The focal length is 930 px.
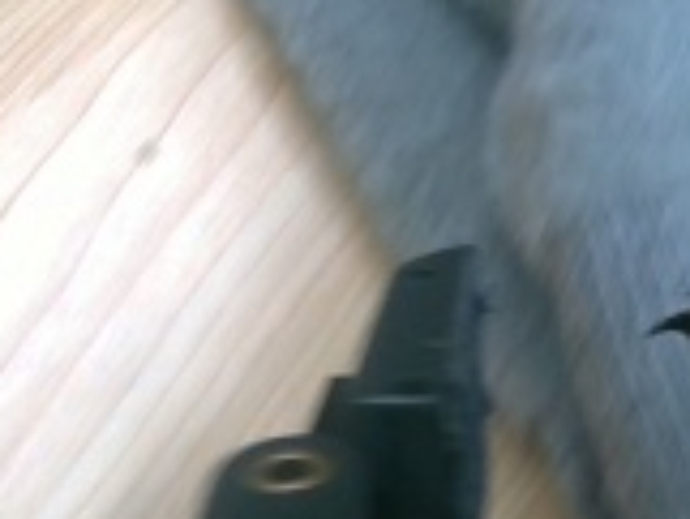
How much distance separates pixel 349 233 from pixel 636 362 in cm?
7.3

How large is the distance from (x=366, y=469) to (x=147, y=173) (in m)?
0.14

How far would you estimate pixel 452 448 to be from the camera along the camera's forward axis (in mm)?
82

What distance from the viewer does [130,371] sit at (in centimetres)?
18.4

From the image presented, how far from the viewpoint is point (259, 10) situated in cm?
23.0

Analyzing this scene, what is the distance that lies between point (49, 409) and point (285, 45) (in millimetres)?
94

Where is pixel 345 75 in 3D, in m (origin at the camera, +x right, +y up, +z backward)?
(0.001, 0.039, -0.208)

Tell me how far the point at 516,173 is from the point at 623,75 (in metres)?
0.03

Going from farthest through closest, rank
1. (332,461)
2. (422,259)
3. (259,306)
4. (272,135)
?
1. (272,135)
2. (259,306)
3. (422,259)
4. (332,461)

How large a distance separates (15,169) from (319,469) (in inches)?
5.75

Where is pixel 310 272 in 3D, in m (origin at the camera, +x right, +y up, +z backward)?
(-0.006, -0.003, -0.197)

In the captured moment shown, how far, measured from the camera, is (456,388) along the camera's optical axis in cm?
8.5

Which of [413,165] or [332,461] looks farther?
[413,165]

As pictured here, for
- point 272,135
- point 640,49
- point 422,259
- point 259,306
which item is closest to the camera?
point 422,259

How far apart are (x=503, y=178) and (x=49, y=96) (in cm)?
9.9

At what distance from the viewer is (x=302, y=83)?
21.8 cm

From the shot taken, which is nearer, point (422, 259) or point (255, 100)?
point (422, 259)

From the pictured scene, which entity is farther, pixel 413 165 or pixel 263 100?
pixel 263 100

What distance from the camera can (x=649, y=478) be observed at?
14.9 centimetres

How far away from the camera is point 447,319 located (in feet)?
0.31

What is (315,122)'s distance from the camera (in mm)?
216

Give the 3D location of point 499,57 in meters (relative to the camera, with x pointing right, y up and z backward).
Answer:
(0.034, 0.043, -0.201)

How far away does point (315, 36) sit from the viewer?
213 millimetres
